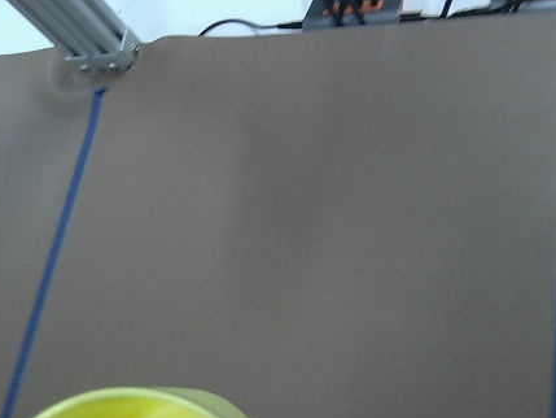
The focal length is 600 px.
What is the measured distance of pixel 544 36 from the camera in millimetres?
435

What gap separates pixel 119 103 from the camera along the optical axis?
54.6 cm

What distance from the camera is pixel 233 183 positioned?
1.575ft

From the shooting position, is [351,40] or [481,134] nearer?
[481,134]

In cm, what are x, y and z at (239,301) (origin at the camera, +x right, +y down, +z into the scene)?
(-2.9, 6.9, 44.6)

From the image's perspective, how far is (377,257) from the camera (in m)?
0.42

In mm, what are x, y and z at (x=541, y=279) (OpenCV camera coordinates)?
(163, 44, 387)

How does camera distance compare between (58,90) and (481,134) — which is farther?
(58,90)

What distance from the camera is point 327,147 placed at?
46.4 centimetres

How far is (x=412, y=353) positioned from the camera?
0.40 meters

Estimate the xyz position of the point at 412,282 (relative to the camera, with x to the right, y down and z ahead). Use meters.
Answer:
(0.090, 0.049, 0.411)

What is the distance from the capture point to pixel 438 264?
410 mm

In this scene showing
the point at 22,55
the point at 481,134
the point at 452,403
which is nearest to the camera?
the point at 452,403

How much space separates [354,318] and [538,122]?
0.595 ft

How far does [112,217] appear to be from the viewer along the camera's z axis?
50.9 cm

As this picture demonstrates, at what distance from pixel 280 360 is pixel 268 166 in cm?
14.9

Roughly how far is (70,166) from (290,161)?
0.707 feet

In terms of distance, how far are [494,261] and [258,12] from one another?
0.39 metres

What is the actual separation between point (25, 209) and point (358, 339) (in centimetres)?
33.2

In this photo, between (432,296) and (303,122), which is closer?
(432,296)

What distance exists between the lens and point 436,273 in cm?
40.8

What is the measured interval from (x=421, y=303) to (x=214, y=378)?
0.16m

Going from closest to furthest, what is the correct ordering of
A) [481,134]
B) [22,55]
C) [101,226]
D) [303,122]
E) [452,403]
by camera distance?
[452,403] < [481,134] < [303,122] < [101,226] < [22,55]
